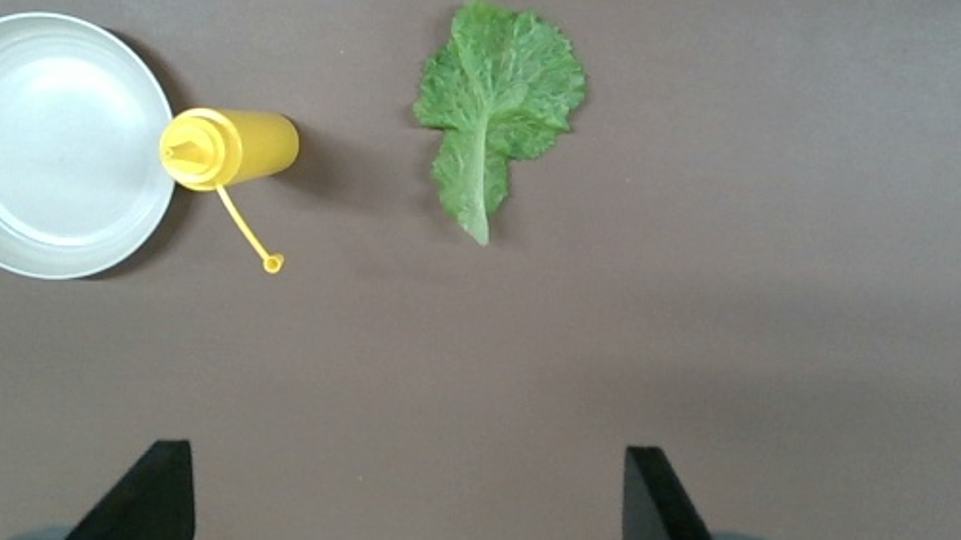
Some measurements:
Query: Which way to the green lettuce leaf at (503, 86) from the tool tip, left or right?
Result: right
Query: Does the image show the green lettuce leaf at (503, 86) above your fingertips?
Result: yep
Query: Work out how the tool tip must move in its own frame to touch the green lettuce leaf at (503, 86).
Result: right by 4.3 centimetres, up by 9.4 centimetres, forward by 38.4 centimetres
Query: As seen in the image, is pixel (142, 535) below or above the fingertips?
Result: below
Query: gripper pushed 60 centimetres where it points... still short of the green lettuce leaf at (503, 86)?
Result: nope
